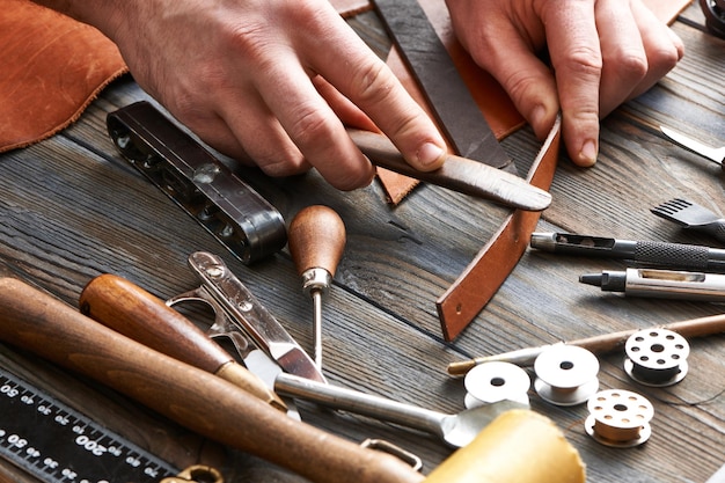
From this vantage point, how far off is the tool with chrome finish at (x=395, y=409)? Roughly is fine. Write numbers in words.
Sixty-one centimetres
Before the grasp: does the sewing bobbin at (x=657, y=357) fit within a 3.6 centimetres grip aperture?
Yep
